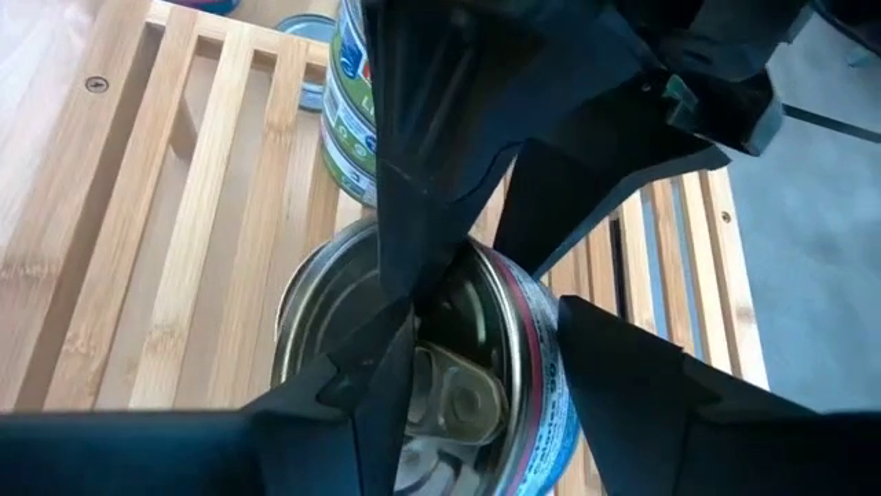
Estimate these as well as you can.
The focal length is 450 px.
Question: In the wrist-mounted camera's picture, how far above or below the tool's aim does the can located at (487, 318) appear in cm? Just the number. Use signs: + is down.
Answer: -0.4

Question: Work out how far left or right the can located at (487, 318) is from the claw. Use cm. Just the number. Positive means right.
Answer: 0.1

